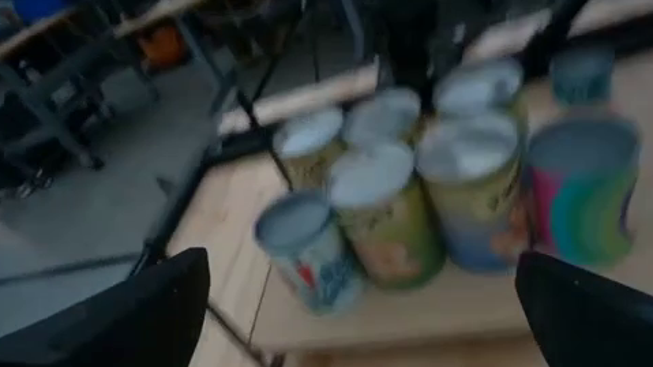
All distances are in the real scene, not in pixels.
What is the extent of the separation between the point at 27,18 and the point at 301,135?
158.36 inches

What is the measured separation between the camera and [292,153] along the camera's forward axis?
1.226ft

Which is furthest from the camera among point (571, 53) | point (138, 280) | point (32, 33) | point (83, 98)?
point (83, 98)

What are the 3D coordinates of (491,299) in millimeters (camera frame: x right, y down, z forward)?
(117, 82, 307)

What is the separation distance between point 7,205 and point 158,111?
1.45 m

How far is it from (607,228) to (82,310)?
11.59 inches

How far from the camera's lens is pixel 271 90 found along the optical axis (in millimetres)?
3300

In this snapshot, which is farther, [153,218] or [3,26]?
[3,26]

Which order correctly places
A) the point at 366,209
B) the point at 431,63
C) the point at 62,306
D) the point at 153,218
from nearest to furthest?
the point at 366,209
the point at 431,63
the point at 62,306
the point at 153,218

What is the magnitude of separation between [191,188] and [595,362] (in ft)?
2.21

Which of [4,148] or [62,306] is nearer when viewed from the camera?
[62,306]

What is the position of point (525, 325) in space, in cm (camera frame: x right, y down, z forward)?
(13.3, 9.5, 28.8)

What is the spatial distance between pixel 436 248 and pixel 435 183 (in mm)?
68

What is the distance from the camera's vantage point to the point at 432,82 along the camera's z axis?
60.2 cm

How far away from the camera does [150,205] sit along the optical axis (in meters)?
2.66

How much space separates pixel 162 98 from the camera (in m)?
4.19

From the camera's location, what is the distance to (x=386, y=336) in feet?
1.05

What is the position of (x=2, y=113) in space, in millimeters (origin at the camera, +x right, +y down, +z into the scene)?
(-2515, -538, 3454)

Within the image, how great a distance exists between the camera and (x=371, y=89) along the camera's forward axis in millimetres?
714

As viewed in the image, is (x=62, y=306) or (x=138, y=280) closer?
(x=138, y=280)

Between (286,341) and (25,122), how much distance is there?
157.80 inches

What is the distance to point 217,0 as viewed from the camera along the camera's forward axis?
10.967 ft

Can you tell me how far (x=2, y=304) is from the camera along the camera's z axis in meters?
2.44
